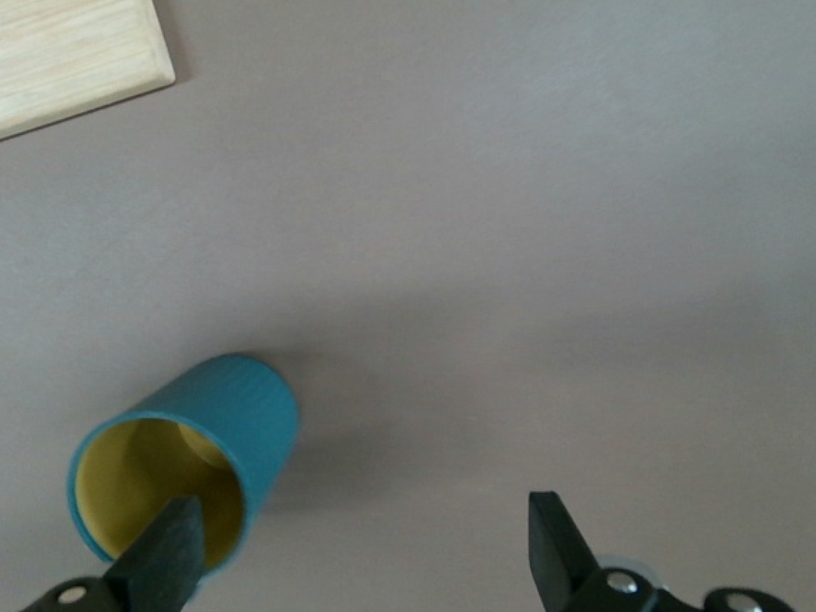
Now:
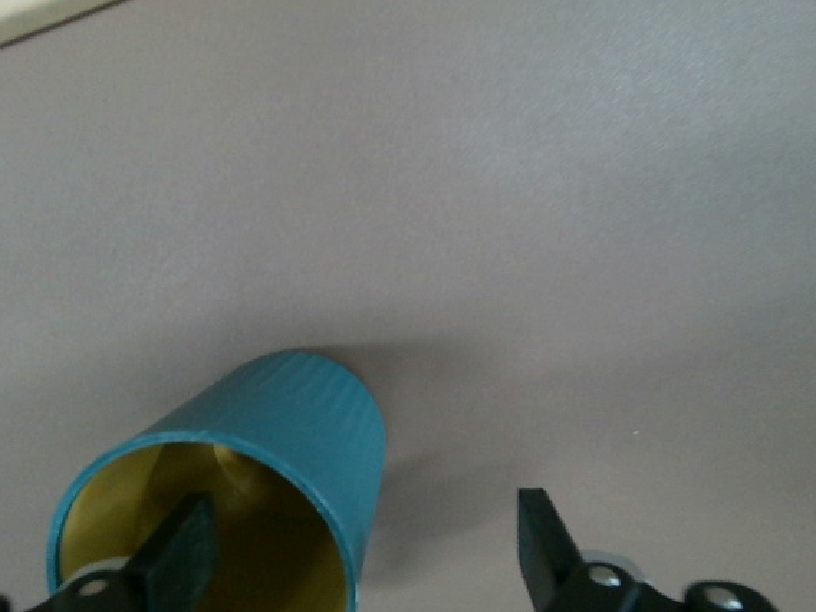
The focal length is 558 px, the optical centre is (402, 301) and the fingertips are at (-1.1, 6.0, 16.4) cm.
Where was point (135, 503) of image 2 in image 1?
[122, 458]
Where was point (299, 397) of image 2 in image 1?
[230, 389]
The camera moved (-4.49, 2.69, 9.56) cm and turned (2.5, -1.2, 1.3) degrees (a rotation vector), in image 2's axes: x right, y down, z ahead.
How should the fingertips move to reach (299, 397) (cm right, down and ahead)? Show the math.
Same point in image 1: (230, 389)
Lens distortion: small
With the camera's turn undone = (230, 389) rotated by (-2.5, 1.2, -1.3) degrees = (244, 417)
Disparity in x = 244 - 299 = -55 px
Pixels from centre = 244 - 402 = -158 px
Depth = (focal length × move right - pixels from centre × move ahead) / disparity = (558 × (-4.49) - (-158) × 9.56) / (-55) = (-2505.42 - (-1510.48)) / (-55) = -994.94 / (-55) = 18.1 cm
Right of the camera = (x - centre x) × depth / focal length = (299 - 402) × 18.1 / 558 = -3.3 cm
Down from the camera = (y - centre y) × depth / focal length = (397 - 301) × 18.1 / 558 = 3.1 cm
From the fingertips = (right, down, depth) - fingertips = (-3.3, 3.1, 18.1) - (-1.1, 6.0, 16.4) = (-2.2, -2.9, 1.7) cm
Would closing now pinch that exact spot? no
